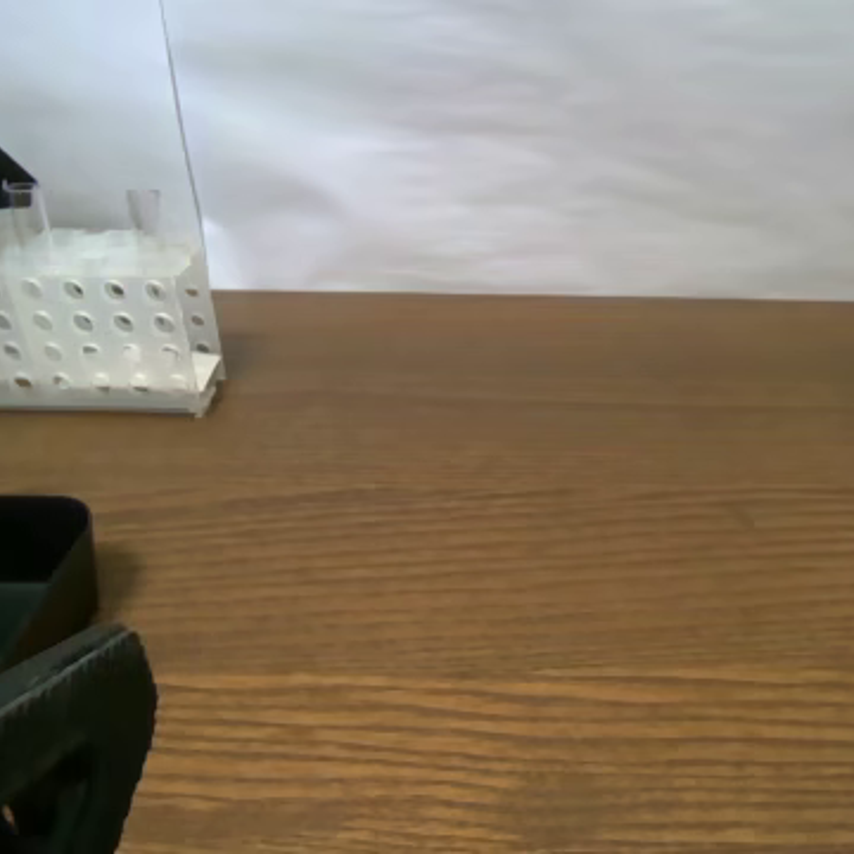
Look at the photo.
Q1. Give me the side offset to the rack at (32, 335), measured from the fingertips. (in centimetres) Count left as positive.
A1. 27.8

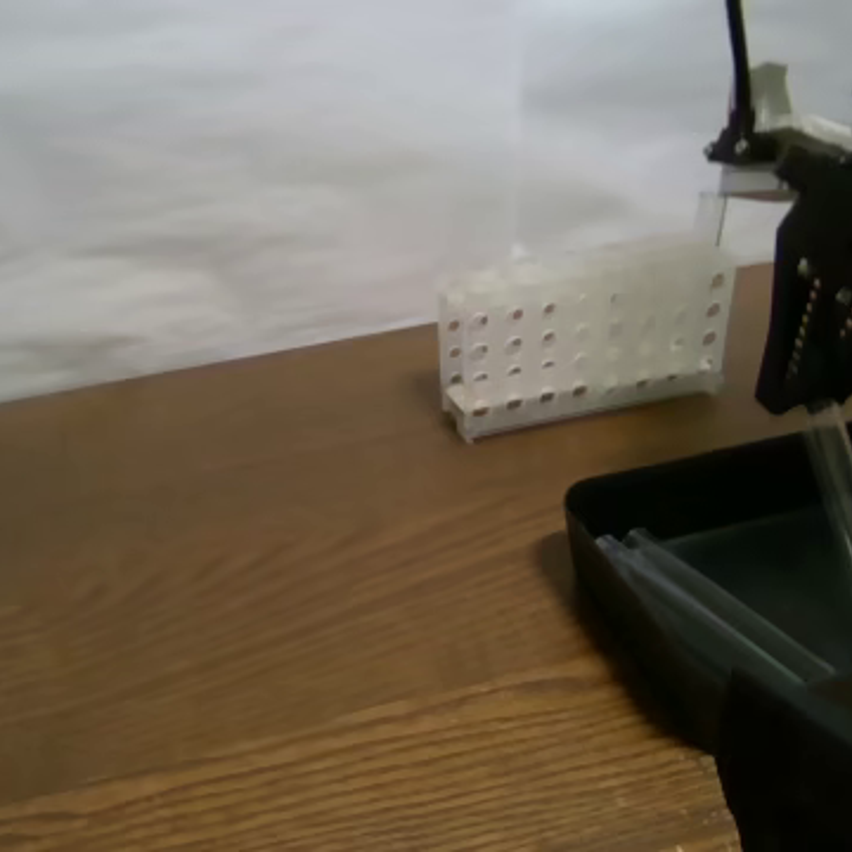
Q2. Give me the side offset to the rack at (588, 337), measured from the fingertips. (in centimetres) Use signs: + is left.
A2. -13.2

